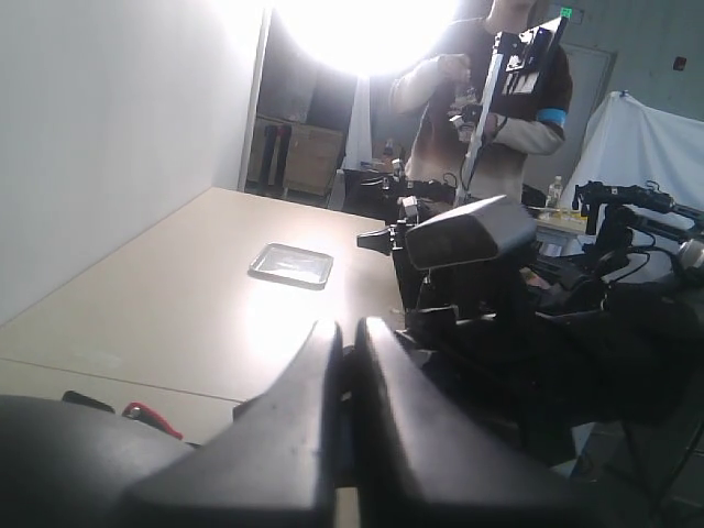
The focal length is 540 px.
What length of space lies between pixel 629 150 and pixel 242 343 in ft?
8.690

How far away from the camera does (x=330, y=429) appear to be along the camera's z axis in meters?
0.074

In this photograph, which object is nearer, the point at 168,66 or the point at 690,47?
the point at 168,66

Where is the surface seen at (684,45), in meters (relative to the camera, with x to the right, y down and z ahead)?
(2.302, -1.338, 3.759)

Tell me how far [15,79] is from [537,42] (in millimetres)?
1100

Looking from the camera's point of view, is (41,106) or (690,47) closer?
(41,106)

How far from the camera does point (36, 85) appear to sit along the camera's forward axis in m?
0.707

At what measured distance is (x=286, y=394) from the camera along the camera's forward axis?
0.083 metres

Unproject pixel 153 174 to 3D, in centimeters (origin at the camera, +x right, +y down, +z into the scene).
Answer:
(-42.6, -14.3, 118.0)

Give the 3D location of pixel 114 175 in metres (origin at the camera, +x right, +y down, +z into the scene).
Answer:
(-0.427, -0.118, 0.992)

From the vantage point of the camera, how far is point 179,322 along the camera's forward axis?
0.873 meters

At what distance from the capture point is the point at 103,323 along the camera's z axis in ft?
2.705

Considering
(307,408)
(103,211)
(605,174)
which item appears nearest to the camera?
(307,408)

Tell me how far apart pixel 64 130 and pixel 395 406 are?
2.782 ft

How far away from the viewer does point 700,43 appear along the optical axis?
374.3cm

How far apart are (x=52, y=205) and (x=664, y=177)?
2913 mm

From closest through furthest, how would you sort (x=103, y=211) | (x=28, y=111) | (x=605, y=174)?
1. (x=28, y=111)
2. (x=103, y=211)
3. (x=605, y=174)

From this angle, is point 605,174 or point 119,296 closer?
point 119,296

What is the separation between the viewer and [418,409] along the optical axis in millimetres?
78

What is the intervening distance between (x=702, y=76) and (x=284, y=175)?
9.703 feet

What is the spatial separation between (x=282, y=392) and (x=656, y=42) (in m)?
4.477

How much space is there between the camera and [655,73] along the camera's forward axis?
12.508ft

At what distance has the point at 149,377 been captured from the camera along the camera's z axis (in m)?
0.713
